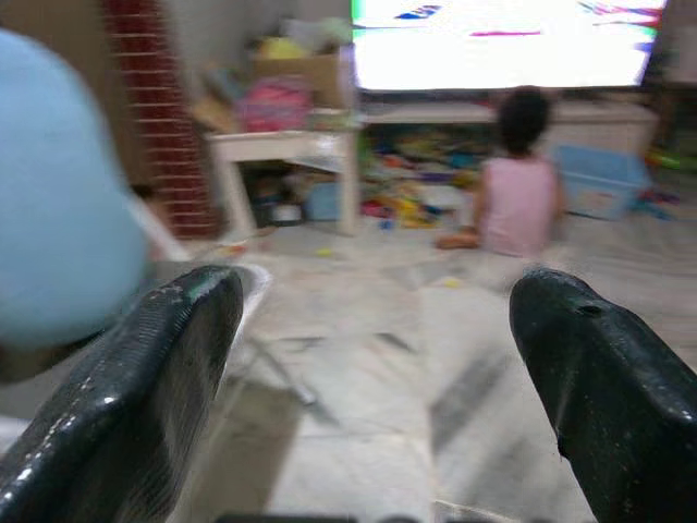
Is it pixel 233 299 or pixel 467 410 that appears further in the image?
pixel 467 410

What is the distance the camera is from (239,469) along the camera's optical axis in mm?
904

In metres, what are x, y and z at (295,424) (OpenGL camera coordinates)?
(-0.115, -0.359, -0.978)

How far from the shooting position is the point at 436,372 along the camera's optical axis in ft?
3.54

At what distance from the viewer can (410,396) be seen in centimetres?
102.6

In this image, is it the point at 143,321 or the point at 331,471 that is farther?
the point at 331,471

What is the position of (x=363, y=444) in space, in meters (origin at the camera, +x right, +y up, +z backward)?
(0.033, -0.385, -0.935)

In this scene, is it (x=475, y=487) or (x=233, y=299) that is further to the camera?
(x=475, y=487)

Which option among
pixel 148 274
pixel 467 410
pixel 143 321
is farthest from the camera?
pixel 467 410

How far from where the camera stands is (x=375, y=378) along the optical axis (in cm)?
107.3

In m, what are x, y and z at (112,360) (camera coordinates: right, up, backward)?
(-0.032, -0.013, -0.061)

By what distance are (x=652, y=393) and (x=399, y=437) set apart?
3.129 feet

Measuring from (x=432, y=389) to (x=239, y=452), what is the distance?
45.3 cm

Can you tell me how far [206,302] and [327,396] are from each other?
1.01 metres

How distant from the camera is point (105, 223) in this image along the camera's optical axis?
0.74 m

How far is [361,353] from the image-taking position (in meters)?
1.14

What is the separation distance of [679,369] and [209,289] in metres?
0.07

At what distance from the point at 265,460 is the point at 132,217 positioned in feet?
1.81

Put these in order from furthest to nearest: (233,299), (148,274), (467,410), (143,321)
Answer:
(467,410) > (148,274) > (233,299) > (143,321)

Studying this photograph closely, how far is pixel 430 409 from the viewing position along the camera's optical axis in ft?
3.26

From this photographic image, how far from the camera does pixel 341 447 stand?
930 mm

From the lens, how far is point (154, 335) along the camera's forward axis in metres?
0.07
